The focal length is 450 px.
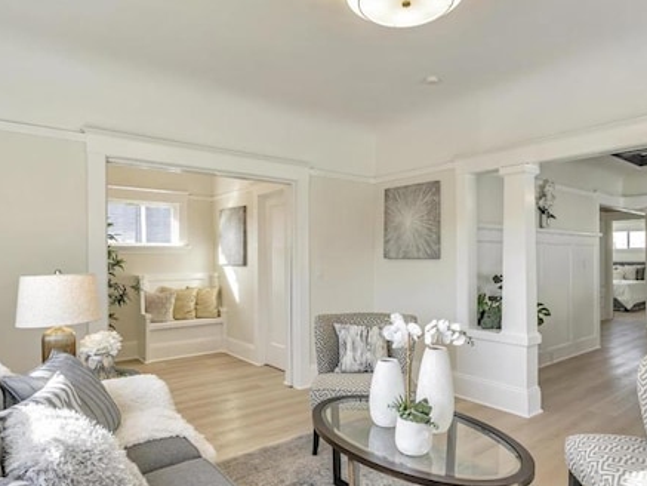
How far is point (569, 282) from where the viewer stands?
5.44m

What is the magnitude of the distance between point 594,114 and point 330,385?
263cm

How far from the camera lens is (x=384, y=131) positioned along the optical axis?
4.73 m

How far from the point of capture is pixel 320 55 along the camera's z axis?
3.17 metres

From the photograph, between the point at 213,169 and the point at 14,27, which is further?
the point at 213,169

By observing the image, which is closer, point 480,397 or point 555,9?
point 555,9

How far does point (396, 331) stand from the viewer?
6.62ft

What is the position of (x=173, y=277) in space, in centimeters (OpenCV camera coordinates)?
(-196, 48, 612)

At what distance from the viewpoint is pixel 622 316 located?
28.8 feet

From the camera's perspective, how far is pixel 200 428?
3334 millimetres

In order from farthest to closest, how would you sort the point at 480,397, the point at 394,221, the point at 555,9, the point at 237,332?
the point at 237,332, the point at 394,221, the point at 480,397, the point at 555,9

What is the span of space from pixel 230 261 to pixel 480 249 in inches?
126

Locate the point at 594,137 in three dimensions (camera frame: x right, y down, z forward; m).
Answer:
(1.92, -0.75, 3.04)

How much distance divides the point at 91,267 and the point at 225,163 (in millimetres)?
1328

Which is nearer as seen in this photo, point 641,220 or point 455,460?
point 455,460

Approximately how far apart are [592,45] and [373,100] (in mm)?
1720

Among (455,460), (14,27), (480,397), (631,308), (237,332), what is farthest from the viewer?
(631,308)

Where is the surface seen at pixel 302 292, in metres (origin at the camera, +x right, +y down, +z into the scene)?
(-0.19, 0.49, 4.33)

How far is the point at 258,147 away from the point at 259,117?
27cm

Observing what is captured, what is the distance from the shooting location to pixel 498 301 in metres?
4.13

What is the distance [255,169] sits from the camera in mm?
4100

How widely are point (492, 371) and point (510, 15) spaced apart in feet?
8.80

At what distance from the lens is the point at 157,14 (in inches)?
108
